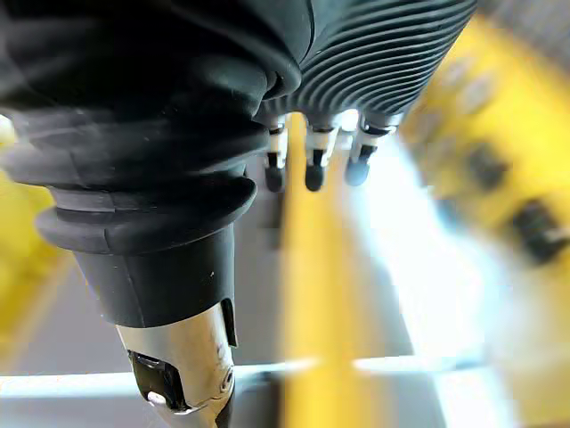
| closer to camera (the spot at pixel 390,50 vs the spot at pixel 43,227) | The spot at pixel 43,227 |
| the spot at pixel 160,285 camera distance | 7 centimetres |
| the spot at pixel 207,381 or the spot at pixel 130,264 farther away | The spot at pixel 207,381 |
